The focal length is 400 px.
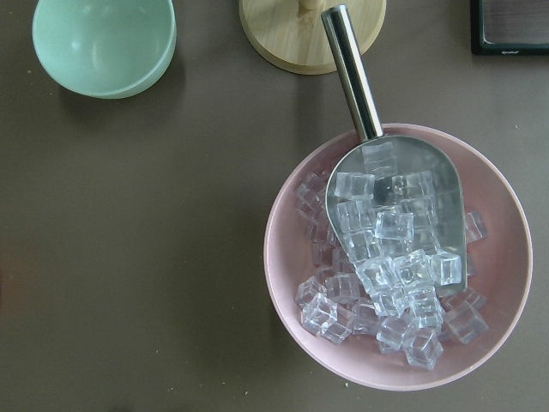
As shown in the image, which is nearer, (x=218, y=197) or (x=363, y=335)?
(x=363, y=335)

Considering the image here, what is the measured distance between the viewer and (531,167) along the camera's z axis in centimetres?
39.0

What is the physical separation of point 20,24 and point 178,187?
25.4 centimetres

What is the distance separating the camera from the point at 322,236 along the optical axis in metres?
0.367

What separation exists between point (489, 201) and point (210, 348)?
11.31 inches

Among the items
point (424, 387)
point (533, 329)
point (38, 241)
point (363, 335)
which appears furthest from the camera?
point (38, 241)

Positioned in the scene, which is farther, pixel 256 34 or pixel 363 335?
pixel 256 34

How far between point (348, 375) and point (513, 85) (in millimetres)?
324

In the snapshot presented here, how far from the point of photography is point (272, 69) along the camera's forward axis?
41.1 centimetres

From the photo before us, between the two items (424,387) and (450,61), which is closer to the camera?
(424,387)

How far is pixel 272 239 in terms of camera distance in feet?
1.015

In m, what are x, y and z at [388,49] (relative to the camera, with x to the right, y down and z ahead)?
(0.115, -0.159, 0.406)

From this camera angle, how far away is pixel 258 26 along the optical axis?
0.403m

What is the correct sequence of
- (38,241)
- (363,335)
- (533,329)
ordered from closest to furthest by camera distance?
(363,335) < (533,329) < (38,241)

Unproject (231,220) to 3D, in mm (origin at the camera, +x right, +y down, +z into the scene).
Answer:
(-45, 16, 401)

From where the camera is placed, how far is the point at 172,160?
0.409 metres

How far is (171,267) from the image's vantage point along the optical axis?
0.401 meters

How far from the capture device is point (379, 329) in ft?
1.045

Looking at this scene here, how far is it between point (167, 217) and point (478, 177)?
0.944 ft

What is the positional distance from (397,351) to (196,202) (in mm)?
232

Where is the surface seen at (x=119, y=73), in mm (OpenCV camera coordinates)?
(-159, -134, 405)

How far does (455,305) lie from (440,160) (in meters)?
0.119

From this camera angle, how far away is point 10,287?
1.339 ft
